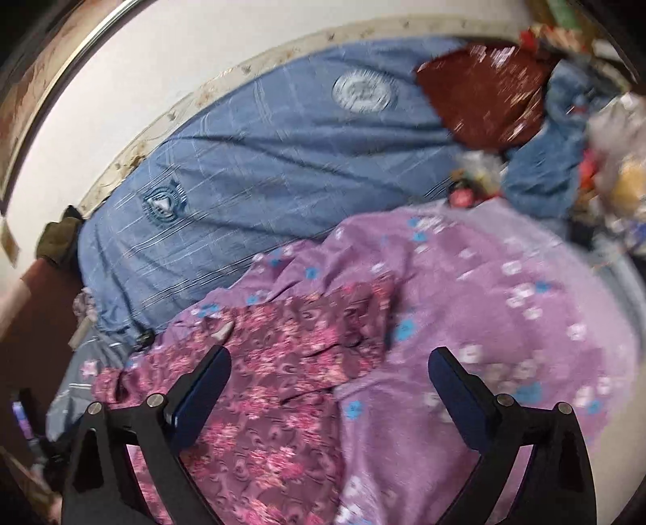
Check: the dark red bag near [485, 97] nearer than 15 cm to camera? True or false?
False.

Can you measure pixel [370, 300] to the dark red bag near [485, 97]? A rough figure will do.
Approximately 47 cm.

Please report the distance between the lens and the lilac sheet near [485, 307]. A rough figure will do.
Approximately 25 cm.

